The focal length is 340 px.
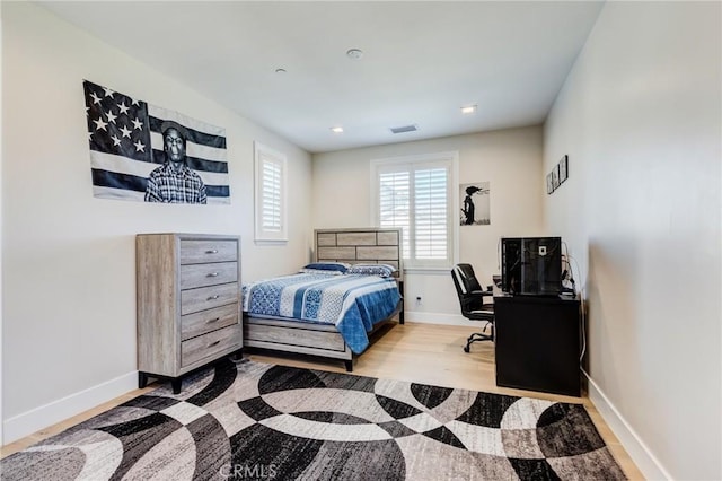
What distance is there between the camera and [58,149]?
7.46 ft

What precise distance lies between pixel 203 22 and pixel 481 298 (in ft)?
11.7

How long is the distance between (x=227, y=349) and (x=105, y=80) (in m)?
2.35

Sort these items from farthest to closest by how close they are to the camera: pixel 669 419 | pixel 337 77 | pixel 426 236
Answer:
pixel 426 236, pixel 337 77, pixel 669 419

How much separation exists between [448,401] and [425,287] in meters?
2.56

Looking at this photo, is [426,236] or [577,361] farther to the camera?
[426,236]

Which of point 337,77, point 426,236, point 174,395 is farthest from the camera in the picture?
point 426,236

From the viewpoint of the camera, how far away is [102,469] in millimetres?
1718

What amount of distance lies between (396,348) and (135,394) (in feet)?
7.79

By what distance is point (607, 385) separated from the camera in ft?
7.11

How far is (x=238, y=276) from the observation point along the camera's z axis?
10.7ft

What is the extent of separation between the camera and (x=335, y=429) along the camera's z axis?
207 centimetres

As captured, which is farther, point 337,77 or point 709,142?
point 337,77

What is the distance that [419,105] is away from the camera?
3740mm

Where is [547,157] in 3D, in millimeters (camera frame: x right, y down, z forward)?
(2245, -997, 4133)

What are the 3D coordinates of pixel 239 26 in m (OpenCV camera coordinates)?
(-0.83, -1.47, 2.37)

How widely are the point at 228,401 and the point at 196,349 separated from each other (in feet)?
1.83

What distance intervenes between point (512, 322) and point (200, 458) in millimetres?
2232

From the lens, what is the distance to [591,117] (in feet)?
8.11

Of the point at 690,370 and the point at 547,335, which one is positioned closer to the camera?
the point at 690,370

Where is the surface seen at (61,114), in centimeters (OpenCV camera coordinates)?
(-200, -84, 230)

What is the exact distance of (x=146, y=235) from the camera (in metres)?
2.71

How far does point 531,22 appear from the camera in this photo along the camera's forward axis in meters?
2.34
